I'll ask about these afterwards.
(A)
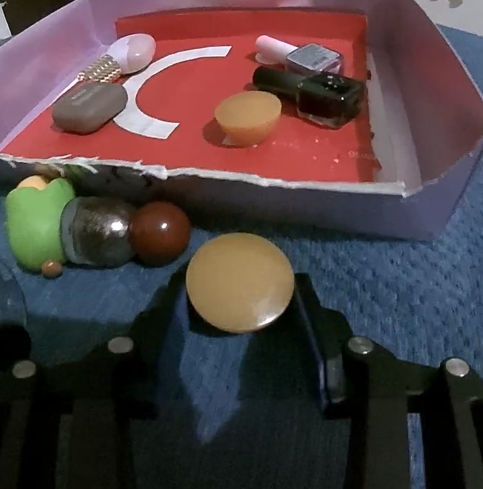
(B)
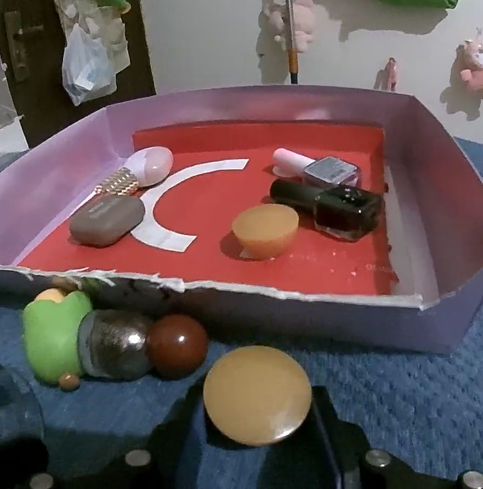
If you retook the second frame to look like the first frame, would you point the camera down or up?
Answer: Down.
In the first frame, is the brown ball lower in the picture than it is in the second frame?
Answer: No.
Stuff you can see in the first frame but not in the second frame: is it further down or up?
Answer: Down.
